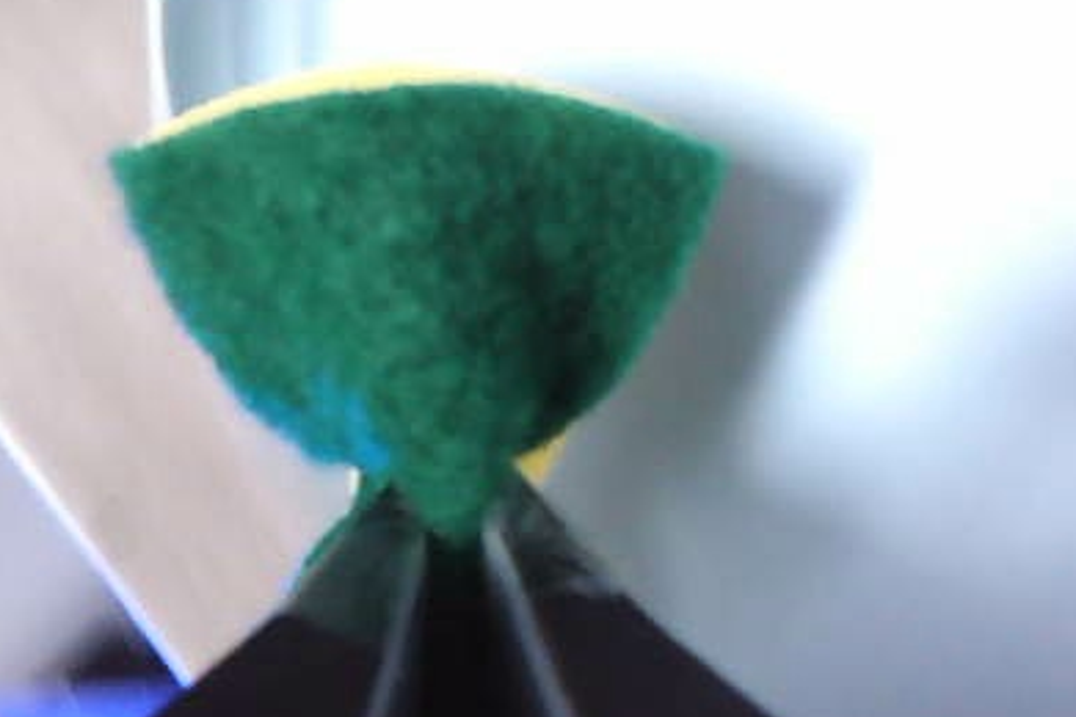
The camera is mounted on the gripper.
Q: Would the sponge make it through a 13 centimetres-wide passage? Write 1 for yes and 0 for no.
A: 1
